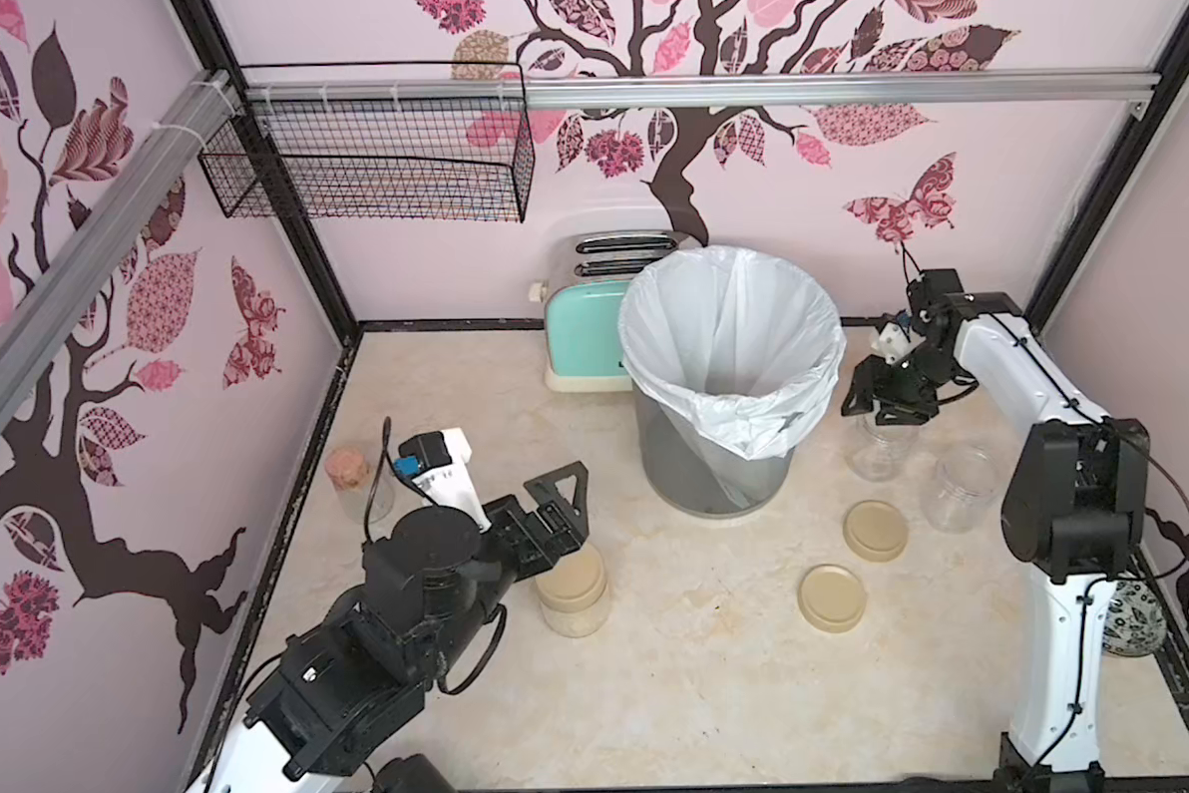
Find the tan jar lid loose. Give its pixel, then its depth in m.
(875, 530), 0.983 m
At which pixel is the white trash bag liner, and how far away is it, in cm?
(749, 347), 98.9 cm
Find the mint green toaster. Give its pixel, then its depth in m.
(582, 291), 1.022 m
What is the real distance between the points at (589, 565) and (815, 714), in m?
0.317
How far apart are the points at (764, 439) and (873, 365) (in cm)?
21.5
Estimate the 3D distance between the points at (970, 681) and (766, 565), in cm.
27.6
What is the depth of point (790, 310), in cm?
92.2
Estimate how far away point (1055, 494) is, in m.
0.595
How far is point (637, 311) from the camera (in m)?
0.908
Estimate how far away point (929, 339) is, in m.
0.796
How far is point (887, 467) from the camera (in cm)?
105.6
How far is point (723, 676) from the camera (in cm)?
86.8
